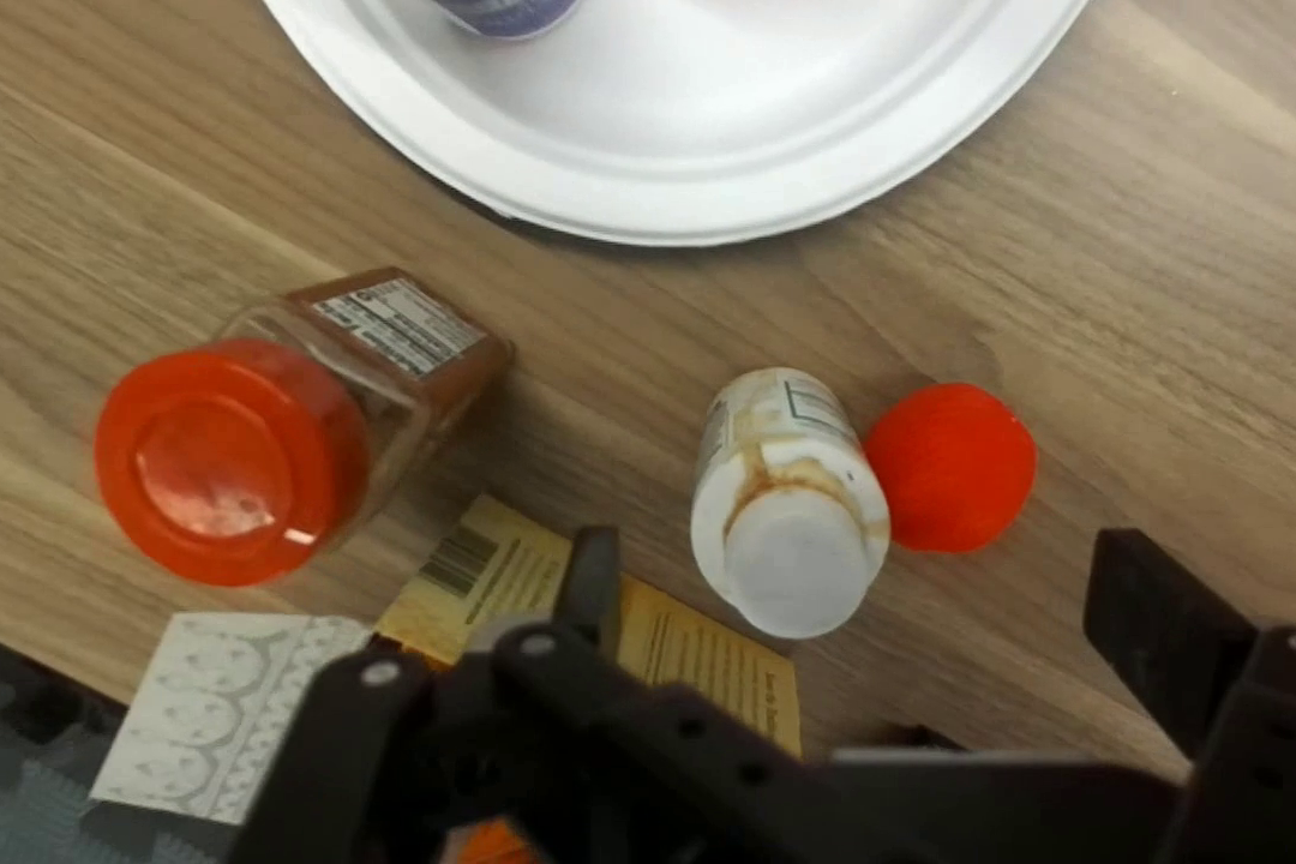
Operator: Camera-to-cap at (232, 430) range? A rough figure will do.
Robot: around 0.15 metres
Operator: How wide should I open the fingers to get around the cap at (232, 430)? A rough figure will do.
Robot: around 0.05 metres
Operator: Depth of the white bottle at (791, 514) from the viewer? A rough figure will do.
Robot: around 0.17 metres
